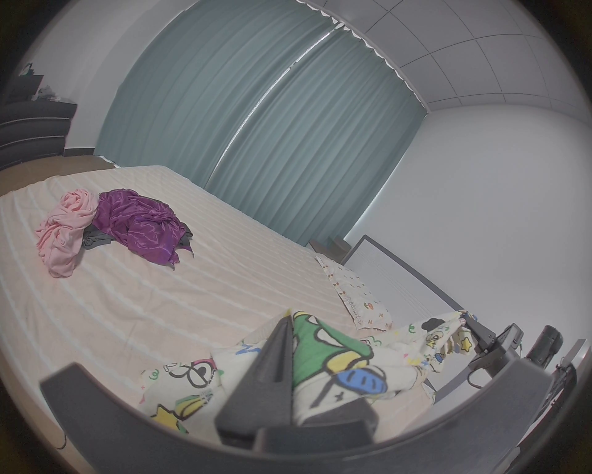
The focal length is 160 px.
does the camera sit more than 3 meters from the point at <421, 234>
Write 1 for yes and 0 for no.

0

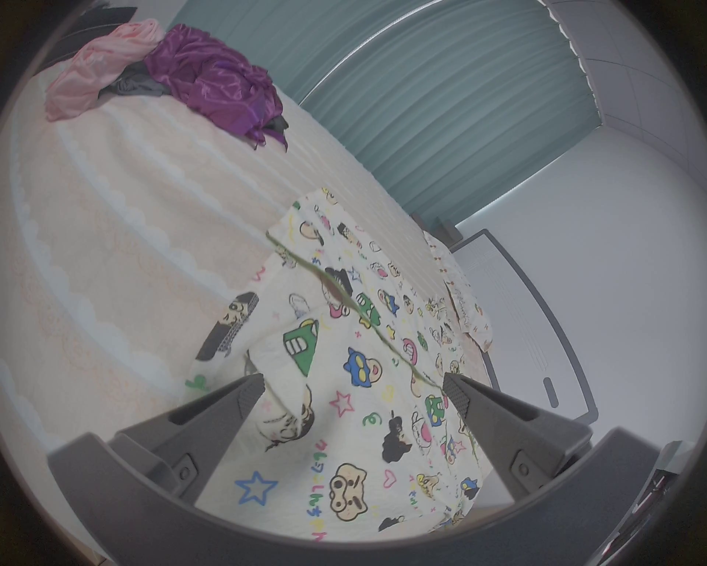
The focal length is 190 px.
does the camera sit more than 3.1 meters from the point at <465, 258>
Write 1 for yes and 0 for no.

0

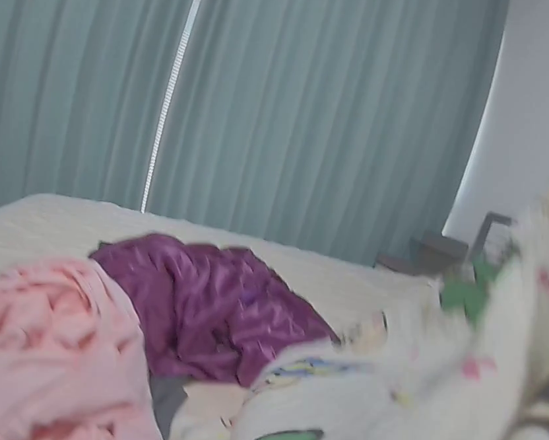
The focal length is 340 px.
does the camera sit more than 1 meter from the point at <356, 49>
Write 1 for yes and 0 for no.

1

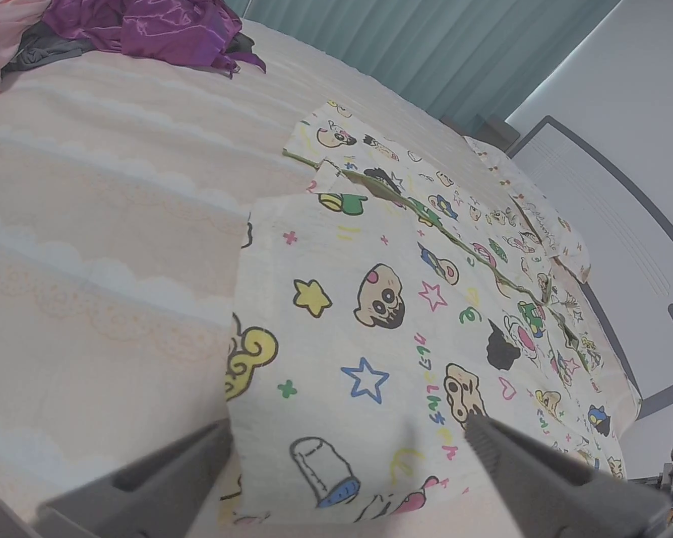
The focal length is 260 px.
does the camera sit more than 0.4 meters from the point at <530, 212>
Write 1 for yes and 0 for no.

1

